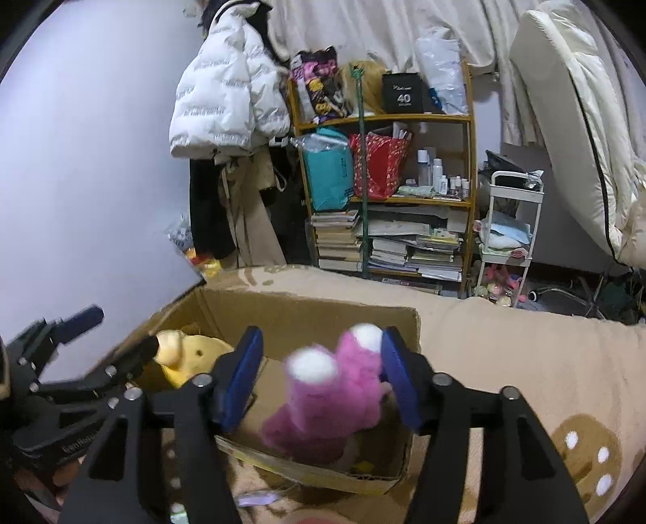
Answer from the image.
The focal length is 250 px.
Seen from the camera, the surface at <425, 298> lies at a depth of 15.3 inches.
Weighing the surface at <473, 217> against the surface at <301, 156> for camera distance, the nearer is the surface at <473, 217>.
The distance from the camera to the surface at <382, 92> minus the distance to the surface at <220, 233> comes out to -10.7 inches.
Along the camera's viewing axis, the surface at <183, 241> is 39.8 inches out.
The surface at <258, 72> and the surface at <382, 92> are 18.7 inches apart.
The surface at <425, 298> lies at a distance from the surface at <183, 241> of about 40.6 inches.
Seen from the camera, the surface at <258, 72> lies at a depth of 27.6 inches.
